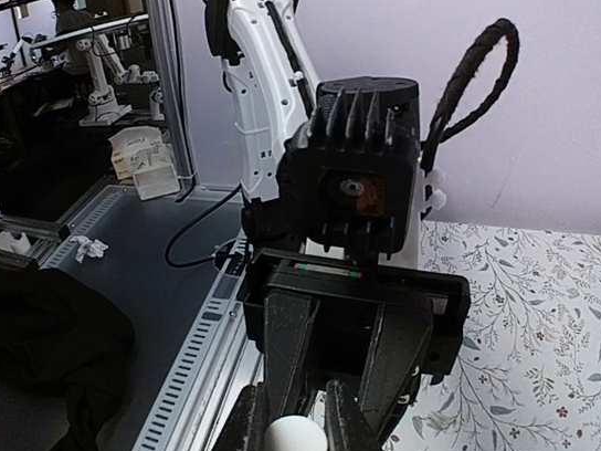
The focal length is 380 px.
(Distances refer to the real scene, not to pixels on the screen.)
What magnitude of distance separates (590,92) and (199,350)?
0.799m

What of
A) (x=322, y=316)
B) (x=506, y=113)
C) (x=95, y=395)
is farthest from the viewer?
(x=506, y=113)

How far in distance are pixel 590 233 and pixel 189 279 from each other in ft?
2.827

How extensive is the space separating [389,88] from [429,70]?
479 mm

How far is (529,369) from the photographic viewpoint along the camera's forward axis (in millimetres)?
425

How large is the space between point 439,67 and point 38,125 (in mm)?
3348

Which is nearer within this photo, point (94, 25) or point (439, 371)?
point (439, 371)

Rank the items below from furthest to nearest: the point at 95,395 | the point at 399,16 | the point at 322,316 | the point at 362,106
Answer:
the point at 399,16 → the point at 95,395 → the point at 322,316 → the point at 362,106

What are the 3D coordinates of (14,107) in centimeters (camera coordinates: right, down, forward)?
(-241.8, -96.9, 244.0)

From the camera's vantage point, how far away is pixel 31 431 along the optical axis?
1.176ft

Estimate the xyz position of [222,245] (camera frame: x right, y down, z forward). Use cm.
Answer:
(-13.9, 3.7, 66.2)

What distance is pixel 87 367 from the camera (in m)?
0.384

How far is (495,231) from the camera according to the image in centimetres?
66.4

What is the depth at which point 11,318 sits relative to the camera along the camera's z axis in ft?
1.536

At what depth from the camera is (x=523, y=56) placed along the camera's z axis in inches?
20.96

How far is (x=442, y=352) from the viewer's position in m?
0.155

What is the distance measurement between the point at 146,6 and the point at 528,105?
733 mm

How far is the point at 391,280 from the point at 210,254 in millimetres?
527

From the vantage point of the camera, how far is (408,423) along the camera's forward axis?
1.285 ft

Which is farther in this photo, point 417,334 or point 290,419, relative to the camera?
point 417,334

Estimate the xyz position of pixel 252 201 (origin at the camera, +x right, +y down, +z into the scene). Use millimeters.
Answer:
(-64, -31, 498)

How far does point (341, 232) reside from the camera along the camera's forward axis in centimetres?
12.1

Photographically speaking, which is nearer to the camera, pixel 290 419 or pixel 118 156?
pixel 290 419
